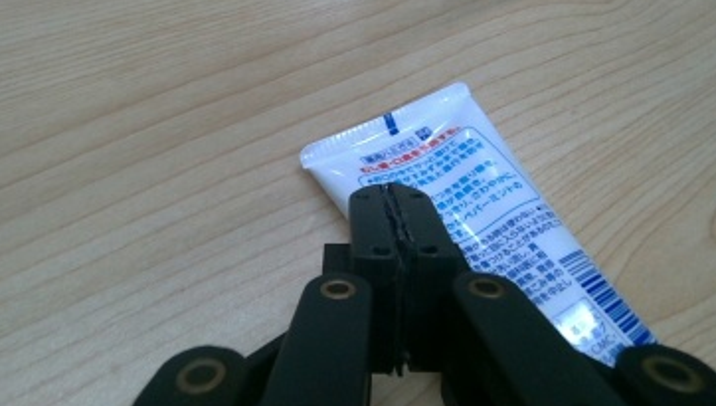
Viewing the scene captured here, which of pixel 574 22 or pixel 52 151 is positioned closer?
pixel 52 151

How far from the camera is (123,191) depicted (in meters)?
0.12

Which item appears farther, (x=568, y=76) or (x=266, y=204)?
(x=568, y=76)

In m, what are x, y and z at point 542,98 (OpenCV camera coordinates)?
(0.067, -0.038, 0.158)

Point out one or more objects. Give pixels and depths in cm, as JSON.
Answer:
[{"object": "tube", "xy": [517, 226], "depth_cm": 10.8}]

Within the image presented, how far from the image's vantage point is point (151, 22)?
0.15 metres

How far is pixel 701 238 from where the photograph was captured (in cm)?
14.3

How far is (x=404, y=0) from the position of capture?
0.552 ft

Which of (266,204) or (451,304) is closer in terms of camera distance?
(451,304)

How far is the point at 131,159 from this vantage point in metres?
0.13

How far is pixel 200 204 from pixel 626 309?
114 millimetres

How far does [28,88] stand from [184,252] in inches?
3.11

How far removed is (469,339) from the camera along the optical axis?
0.07 metres

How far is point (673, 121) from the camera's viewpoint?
16.1 cm

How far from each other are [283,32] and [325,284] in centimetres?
11.3

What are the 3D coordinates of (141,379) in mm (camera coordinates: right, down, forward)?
(-55, 45, 108)

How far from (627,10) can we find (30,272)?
235mm

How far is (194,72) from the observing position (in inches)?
5.68
